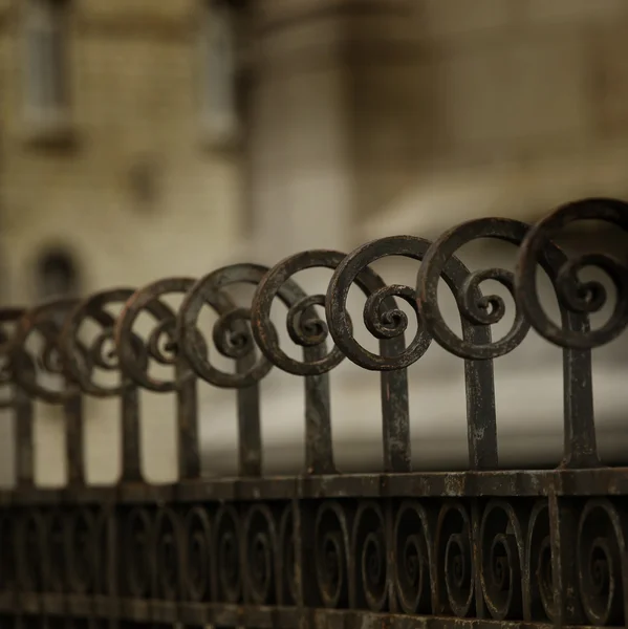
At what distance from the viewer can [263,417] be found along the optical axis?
74.6 ft

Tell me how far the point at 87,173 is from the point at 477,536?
30.6 m

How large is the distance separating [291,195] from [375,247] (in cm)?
2260

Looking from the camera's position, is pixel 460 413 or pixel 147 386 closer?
pixel 147 386

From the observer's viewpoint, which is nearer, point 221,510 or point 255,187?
point 221,510

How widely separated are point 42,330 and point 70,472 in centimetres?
35

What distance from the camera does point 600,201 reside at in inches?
179

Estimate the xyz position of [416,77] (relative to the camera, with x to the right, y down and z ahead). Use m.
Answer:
(0.88, -2.03, 26.66)

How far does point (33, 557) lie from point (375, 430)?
13.5 m

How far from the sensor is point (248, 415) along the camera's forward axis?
6344mm

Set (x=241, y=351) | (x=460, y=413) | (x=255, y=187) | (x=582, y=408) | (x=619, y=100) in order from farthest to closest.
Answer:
(x=255, y=187) > (x=619, y=100) > (x=460, y=413) > (x=241, y=351) > (x=582, y=408)

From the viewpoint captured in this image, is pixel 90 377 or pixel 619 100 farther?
pixel 619 100

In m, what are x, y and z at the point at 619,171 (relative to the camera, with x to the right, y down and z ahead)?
(2.37, -1.11, 24.26)

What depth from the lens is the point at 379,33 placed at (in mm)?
27038

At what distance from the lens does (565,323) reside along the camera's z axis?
4.75m

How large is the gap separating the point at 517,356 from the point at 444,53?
6.44 metres

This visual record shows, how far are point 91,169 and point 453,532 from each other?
3037 cm

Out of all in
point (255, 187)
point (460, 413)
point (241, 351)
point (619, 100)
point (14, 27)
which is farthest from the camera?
point (14, 27)

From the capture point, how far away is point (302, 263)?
18.6 feet

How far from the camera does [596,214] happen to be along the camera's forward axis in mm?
4576

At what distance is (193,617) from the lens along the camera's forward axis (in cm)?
639

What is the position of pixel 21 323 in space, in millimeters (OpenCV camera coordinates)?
(-703, 21, 7503)

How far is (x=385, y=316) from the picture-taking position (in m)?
5.24
